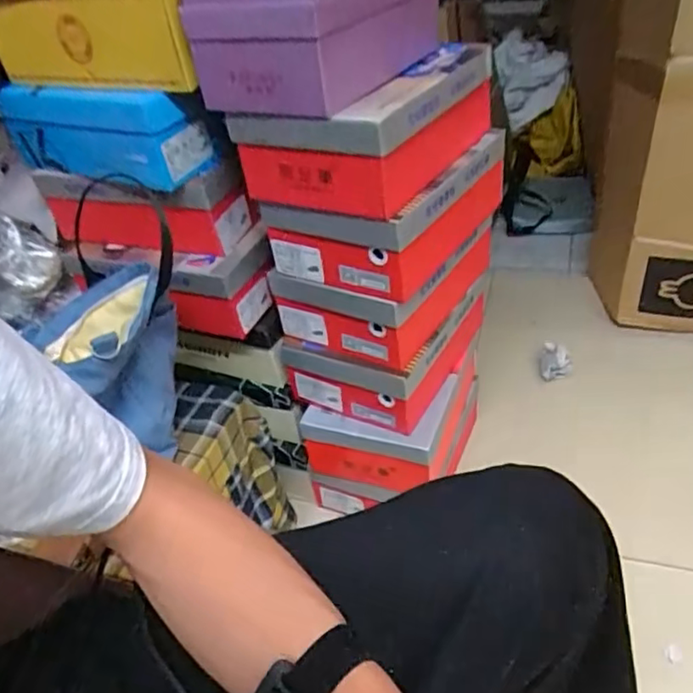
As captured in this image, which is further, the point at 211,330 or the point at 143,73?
the point at 211,330

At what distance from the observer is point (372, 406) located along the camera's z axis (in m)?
0.881

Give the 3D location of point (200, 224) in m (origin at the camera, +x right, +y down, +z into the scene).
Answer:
(-0.199, -0.166, 0.832)

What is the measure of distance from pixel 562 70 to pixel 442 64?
98.7 centimetres

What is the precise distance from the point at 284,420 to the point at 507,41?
125.5 centimetres

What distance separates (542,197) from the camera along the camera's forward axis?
162.2 centimetres

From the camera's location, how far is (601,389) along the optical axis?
4.265 ft

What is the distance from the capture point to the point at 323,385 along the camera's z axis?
0.907m

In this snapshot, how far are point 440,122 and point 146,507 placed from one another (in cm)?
53.2

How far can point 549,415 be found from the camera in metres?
1.322

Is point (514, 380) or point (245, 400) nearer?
point (245, 400)

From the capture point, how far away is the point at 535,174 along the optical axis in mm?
1867

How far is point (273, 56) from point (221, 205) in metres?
0.231

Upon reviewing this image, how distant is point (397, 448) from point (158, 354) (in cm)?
35.6

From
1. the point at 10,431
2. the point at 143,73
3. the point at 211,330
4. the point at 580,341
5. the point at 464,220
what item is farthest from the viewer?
the point at 580,341

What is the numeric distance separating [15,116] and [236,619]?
828 millimetres

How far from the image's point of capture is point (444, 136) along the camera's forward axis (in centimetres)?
70.8

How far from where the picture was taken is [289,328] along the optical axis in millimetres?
898

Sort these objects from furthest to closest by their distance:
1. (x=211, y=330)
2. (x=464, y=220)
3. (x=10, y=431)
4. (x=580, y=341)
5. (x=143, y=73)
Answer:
(x=580, y=341), (x=211, y=330), (x=464, y=220), (x=143, y=73), (x=10, y=431)

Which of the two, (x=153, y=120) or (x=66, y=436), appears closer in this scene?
(x=66, y=436)

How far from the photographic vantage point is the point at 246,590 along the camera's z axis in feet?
1.026

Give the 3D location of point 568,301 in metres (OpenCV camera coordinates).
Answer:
(0.486, -0.099, 1.339)

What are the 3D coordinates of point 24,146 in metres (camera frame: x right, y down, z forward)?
(-0.475, -0.295, 0.902)
